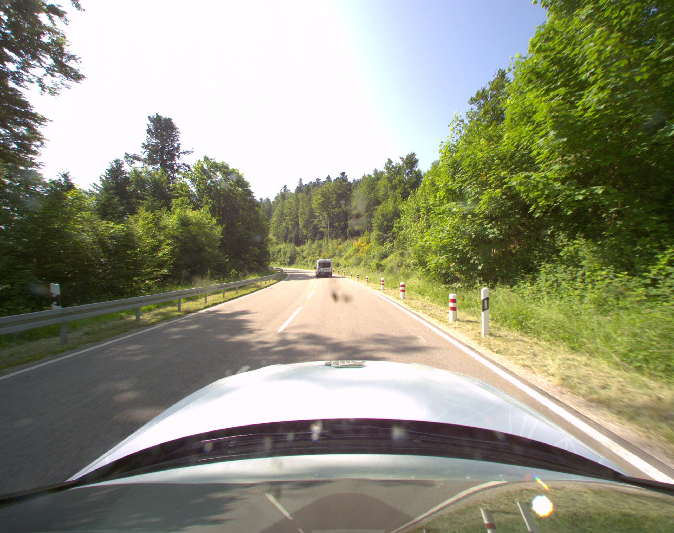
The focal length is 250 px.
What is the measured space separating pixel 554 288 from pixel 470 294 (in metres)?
2.80

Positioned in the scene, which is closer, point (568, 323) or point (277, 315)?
point (568, 323)

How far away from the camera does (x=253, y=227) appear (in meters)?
43.5

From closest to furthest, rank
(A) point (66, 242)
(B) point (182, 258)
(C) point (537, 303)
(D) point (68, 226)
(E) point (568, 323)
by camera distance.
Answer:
(E) point (568, 323)
(C) point (537, 303)
(A) point (66, 242)
(D) point (68, 226)
(B) point (182, 258)

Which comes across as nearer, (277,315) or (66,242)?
(277,315)

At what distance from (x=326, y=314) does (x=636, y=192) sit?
879 cm

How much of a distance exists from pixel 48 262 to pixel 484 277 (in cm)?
1706

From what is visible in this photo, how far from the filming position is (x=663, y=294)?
4.88 metres

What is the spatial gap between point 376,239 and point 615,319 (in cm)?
3595

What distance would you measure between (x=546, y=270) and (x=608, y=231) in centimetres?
166

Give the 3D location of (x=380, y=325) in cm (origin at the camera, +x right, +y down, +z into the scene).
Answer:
(99, 154, 647)

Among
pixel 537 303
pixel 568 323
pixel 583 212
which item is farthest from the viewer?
pixel 583 212

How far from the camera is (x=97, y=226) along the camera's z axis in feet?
38.2

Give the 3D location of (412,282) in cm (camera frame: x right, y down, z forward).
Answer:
(407, 100, 1456)

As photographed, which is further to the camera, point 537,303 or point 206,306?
point 206,306

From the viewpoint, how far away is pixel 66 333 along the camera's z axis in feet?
22.4

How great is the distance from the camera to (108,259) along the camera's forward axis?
1224 centimetres

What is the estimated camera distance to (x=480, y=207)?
345 inches

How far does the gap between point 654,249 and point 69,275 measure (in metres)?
18.4

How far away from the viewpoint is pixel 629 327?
406 cm

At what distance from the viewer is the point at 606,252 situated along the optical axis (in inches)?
237

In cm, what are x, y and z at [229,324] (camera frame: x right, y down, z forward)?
(-313, 163, 707)

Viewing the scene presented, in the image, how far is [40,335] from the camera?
252 inches
